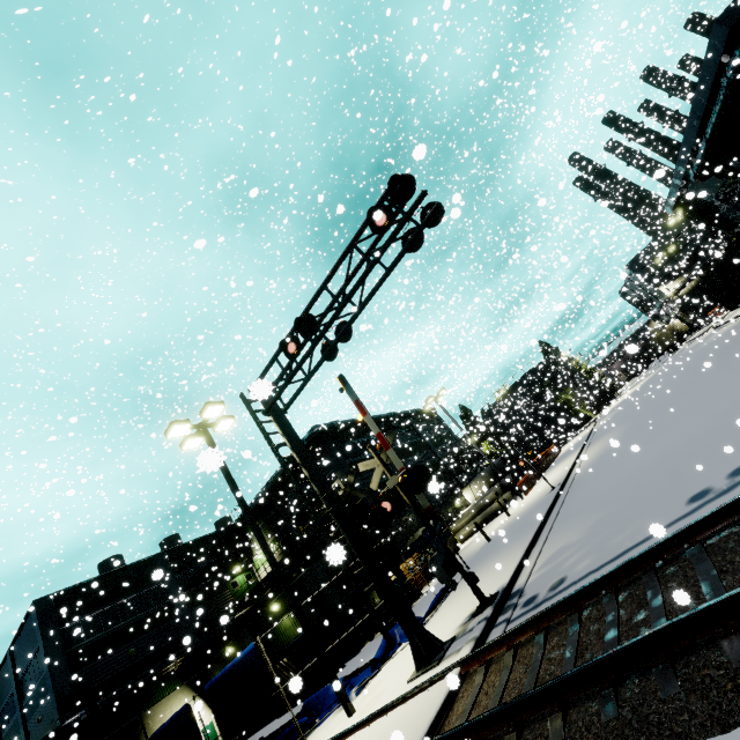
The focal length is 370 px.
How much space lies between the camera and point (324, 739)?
1015 cm

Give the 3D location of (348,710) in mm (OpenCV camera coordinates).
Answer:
(-551, 8779, 9539)

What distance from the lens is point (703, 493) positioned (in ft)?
22.3

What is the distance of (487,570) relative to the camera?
43.7 ft

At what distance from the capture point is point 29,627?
26.8m

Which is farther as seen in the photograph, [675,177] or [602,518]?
[675,177]

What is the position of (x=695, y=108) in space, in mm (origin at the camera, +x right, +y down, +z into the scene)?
(18473, -14864, 21000)

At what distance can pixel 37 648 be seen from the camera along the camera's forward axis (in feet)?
84.5

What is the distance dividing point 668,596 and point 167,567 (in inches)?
1491

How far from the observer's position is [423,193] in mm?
8523

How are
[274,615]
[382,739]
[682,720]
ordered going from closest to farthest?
1. [682,720]
2. [382,739]
3. [274,615]

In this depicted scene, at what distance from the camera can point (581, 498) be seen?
1406cm

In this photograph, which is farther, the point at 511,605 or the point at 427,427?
the point at 427,427

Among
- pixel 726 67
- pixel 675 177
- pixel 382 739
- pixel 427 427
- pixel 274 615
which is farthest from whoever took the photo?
pixel 427 427

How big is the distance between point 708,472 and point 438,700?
679 centimetres

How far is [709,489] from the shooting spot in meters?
6.75

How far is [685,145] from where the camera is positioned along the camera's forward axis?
24.4m

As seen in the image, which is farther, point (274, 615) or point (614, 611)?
point (274, 615)

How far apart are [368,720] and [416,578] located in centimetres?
1848

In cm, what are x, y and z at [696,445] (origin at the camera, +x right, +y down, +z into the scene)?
(841, 195, 952)

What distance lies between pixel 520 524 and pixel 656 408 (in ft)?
35.2

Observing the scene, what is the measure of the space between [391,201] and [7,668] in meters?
45.7

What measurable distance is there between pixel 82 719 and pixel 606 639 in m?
32.3
